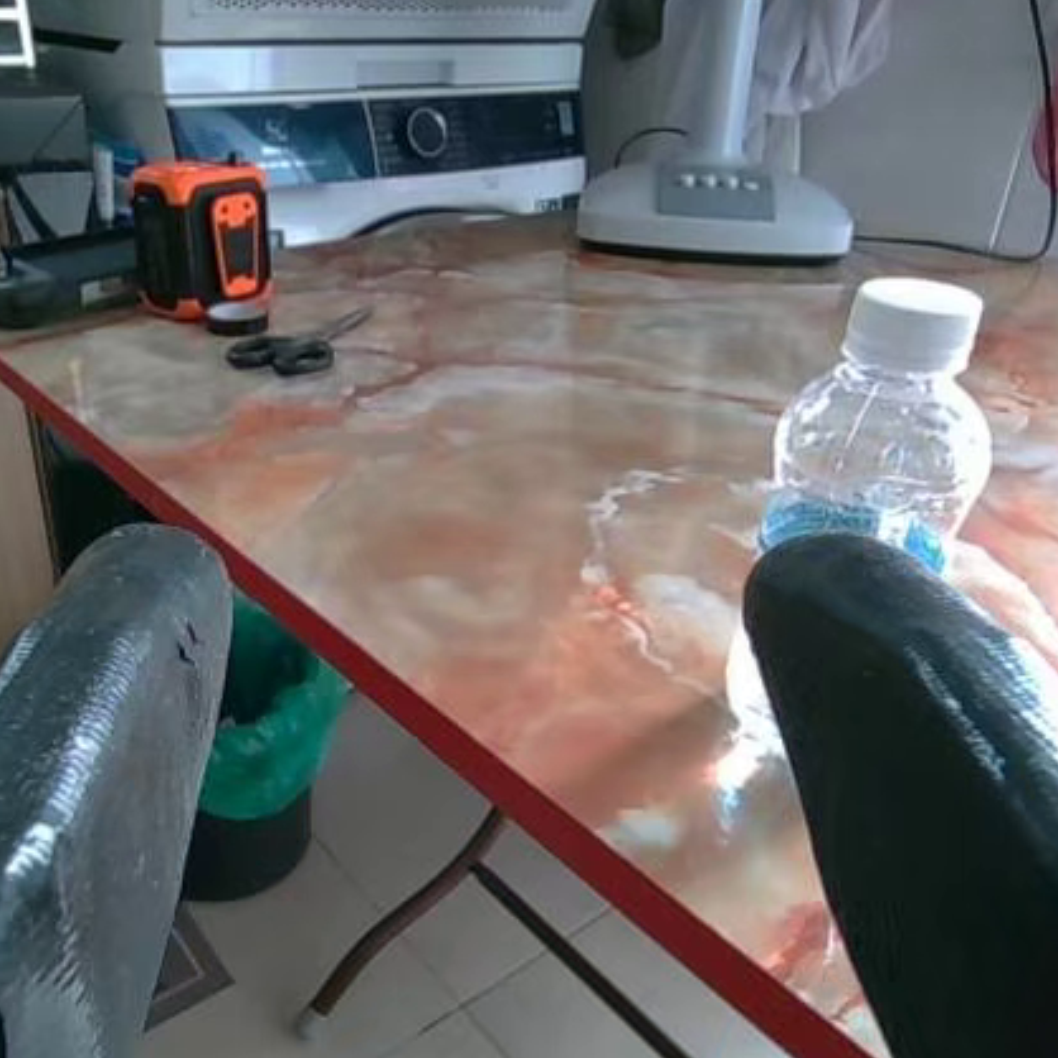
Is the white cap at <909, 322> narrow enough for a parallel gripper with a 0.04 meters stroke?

Yep

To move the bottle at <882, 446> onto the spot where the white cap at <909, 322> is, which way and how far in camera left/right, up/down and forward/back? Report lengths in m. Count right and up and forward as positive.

(0.002, 0.029, -0.011)

